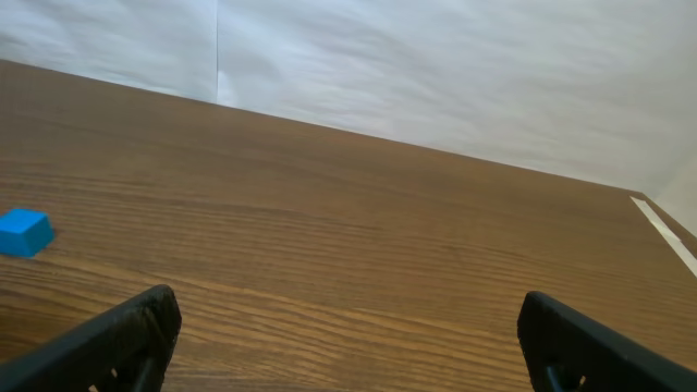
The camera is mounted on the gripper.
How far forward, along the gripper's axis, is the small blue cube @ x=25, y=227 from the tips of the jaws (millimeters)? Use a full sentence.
Depth-wise, along the approach, the small blue cube @ x=25, y=227 lies in front of the fingers by 159 mm.
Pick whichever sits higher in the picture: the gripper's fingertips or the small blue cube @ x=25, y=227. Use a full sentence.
In the picture, the small blue cube @ x=25, y=227 appears higher than the gripper's fingertips.
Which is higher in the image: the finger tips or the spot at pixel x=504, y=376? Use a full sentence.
In the image, the finger tips appear higher than the spot at pixel x=504, y=376.
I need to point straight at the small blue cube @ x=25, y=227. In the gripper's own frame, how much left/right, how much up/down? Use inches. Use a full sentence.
The sideways and vertical offset from the gripper's axis to the small blue cube @ x=25, y=227 is 10.2 in left and 3.1 in down.
